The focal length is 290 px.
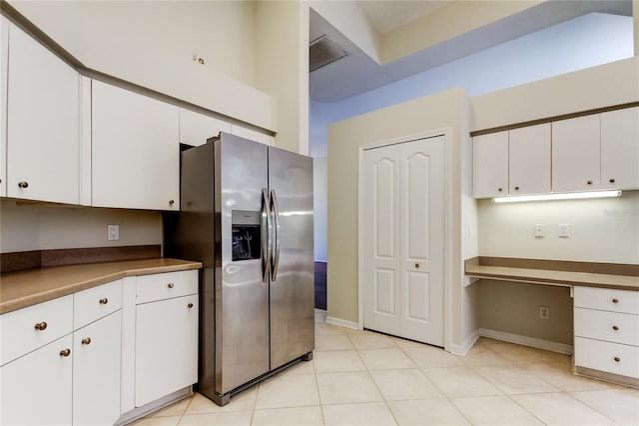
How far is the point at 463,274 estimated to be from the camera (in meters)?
2.76

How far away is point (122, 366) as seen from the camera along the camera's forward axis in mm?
1699

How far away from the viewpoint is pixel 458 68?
3863 millimetres

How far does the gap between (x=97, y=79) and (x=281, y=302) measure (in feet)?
6.52

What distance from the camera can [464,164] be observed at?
284 centimetres

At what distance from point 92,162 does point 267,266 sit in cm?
131

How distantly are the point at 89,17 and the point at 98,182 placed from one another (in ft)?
3.84

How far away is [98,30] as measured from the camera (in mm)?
1878

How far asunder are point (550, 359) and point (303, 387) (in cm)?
222

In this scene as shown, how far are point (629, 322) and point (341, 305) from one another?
8.07 feet

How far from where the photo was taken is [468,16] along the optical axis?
3.26 m

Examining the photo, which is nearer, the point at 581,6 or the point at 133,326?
the point at 133,326

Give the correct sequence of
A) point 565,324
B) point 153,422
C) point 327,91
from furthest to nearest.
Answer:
point 327,91 → point 565,324 → point 153,422

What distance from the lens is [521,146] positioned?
277 cm

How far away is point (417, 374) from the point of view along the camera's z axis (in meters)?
2.37

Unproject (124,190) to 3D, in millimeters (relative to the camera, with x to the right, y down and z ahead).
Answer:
(-1342, -154, 2023)

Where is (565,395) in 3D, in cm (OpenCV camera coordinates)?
(171, 127, 205)

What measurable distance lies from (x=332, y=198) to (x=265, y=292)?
1.77m

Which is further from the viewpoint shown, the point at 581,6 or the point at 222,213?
the point at 581,6

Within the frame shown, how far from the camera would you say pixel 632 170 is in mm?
2307

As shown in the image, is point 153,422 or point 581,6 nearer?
point 153,422

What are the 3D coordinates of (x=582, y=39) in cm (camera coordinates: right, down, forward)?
(267, -175, 298)

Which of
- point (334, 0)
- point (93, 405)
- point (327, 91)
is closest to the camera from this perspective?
point (93, 405)
